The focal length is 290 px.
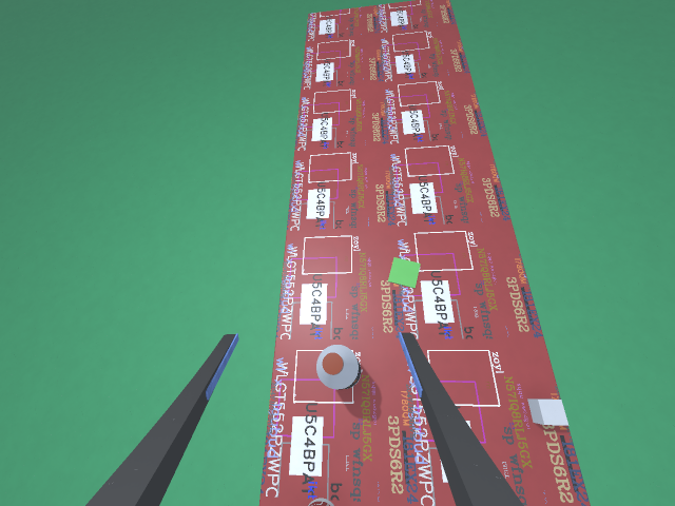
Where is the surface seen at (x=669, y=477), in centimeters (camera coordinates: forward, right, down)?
(106.0, 121.0, 81.7)

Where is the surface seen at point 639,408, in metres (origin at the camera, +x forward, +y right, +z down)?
(1.154, 1.200, 0.618)

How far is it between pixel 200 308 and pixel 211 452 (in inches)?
26.09

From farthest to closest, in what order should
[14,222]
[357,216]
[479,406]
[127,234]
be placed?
[14,222] → [127,234] → [357,216] → [479,406]

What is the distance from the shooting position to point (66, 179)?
207.1 cm

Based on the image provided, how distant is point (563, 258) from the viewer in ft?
4.720

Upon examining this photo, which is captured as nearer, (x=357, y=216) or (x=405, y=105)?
(x=357, y=216)

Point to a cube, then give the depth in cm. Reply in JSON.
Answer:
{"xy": [547, 411], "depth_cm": 49.1}

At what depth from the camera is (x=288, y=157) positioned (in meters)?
1.925

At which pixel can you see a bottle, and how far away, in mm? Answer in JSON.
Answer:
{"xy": [335, 367], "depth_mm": 415}

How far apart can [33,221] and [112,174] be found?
57.3cm

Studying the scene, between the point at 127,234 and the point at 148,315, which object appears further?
the point at 127,234

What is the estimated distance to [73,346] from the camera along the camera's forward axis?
1.532 m

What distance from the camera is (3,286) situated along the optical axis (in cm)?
174.4

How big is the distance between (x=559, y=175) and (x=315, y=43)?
1487 millimetres

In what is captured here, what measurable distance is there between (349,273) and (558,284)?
49.48 inches

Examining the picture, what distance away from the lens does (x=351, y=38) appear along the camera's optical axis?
3.478 ft

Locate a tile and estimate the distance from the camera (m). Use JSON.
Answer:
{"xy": [404, 272], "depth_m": 0.658}

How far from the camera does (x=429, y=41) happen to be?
100.2 centimetres

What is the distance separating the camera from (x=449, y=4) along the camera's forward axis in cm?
108.1
